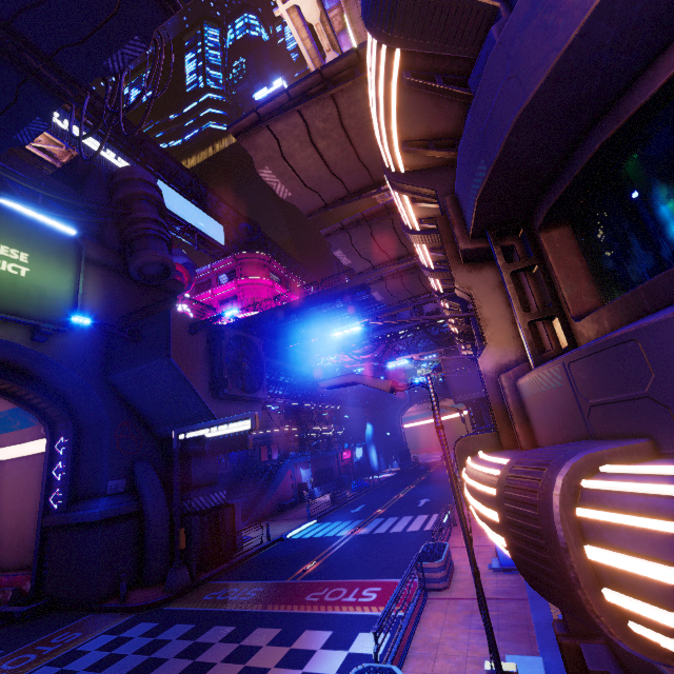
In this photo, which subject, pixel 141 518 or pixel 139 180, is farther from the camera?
pixel 139 180

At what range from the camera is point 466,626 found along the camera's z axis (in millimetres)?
9016

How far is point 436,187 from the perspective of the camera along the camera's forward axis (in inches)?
187

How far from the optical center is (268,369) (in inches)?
1092

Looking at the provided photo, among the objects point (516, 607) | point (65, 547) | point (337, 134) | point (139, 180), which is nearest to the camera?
point (337, 134)

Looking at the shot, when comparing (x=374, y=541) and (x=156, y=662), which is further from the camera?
(x=374, y=541)

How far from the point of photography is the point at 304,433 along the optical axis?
51938mm

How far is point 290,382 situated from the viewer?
101 feet

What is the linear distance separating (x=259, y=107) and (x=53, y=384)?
62.3ft

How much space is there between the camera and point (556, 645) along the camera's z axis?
7676 mm

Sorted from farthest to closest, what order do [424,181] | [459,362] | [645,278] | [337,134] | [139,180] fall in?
[459,362] > [139,180] > [337,134] > [424,181] > [645,278]

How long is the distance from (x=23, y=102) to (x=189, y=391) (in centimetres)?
1292

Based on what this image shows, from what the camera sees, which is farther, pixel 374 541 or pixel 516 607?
pixel 374 541

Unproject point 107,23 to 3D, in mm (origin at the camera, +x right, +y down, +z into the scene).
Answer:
(-5634, -7706, 8289)

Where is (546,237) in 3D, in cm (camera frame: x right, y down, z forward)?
(205, -98, 331)

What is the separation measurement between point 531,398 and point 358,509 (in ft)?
96.4

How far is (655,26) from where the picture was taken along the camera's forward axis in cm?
189

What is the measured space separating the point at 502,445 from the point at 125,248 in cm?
2356

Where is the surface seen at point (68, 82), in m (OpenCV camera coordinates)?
(-7.34, -6.96, 9.23)

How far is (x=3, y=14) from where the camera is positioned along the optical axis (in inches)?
310

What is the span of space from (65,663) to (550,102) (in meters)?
18.0

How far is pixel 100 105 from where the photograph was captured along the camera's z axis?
128 feet

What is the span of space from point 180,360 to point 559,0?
18.5m
